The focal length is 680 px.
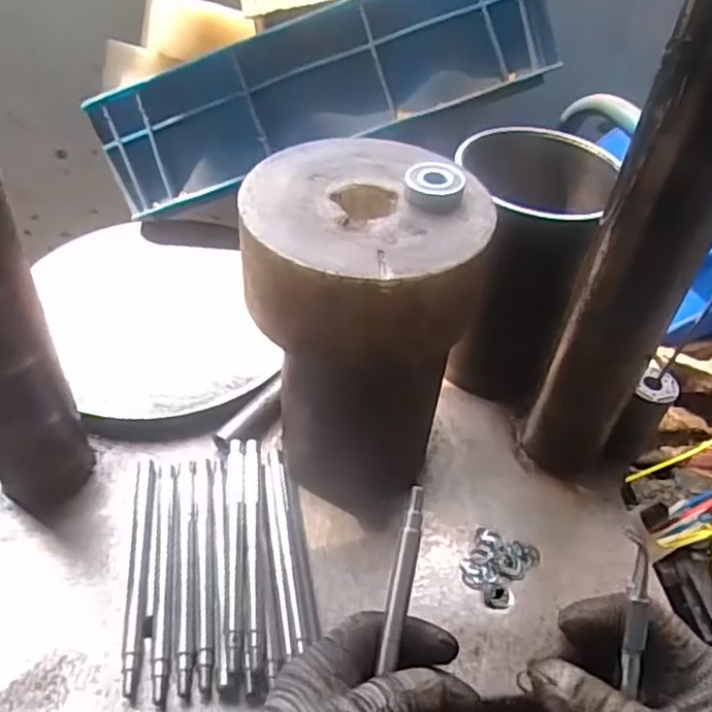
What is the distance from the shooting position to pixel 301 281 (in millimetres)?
347

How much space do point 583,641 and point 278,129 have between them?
1.632 feet

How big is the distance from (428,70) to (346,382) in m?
0.346

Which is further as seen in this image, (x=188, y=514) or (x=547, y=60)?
(x=547, y=60)

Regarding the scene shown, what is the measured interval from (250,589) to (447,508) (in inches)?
6.17

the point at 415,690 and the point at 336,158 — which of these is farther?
the point at 336,158

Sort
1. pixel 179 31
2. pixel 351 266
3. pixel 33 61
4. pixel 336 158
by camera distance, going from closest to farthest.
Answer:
pixel 351 266 < pixel 336 158 < pixel 179 31 < pixel 33 61

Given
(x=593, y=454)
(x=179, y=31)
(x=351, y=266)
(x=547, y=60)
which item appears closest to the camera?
(x=351, y=266)

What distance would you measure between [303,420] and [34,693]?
0.228 meters

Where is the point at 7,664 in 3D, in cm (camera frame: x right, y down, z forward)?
(-20.9, 18.5, 40.6)

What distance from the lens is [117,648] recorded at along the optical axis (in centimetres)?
41.1

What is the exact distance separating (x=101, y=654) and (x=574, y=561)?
1.043 ft

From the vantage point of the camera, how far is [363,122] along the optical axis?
2.055ft

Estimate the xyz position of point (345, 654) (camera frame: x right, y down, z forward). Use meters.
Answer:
(-0.005, 0.149, 0.337)

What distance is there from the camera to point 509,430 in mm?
557

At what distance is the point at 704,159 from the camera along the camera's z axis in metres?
0.349

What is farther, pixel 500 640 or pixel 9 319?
pixel 500 640

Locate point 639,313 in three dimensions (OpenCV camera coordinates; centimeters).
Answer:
(17.7, -2.7, 42.2)

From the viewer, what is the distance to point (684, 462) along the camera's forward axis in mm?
669

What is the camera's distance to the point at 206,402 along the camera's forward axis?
534 mm

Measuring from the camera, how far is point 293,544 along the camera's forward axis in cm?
45.5

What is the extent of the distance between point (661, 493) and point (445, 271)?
411 millimetres

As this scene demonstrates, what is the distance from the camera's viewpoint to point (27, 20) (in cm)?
80.9
